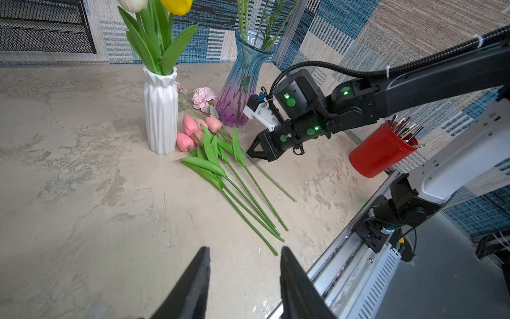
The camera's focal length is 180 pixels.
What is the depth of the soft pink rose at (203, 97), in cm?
49.5
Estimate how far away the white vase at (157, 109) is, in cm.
31.5
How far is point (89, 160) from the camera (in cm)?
35.1
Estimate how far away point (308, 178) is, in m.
0.513
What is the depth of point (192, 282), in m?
0.066
